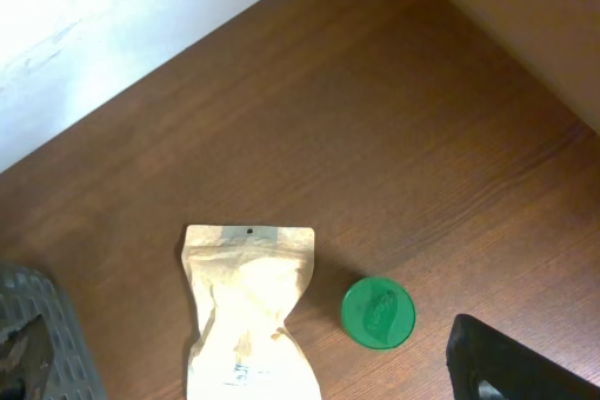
Any idea how wide the green-lidded jar at <377, 312> is? Use a full sentence.
The real-world width of the green-lidded jar at <377, 312> is close to 65 mm.
Ranking the cream pouch at <247, 314> and the green-lidded jar at <377, 312> by distance from the camera, which comes out farther? Use a full sentence.
Checking the cream pouch at <247, 314> against the green-lidded jar at <377, 312>, the farther from the camera turns out to be the cream pouch.
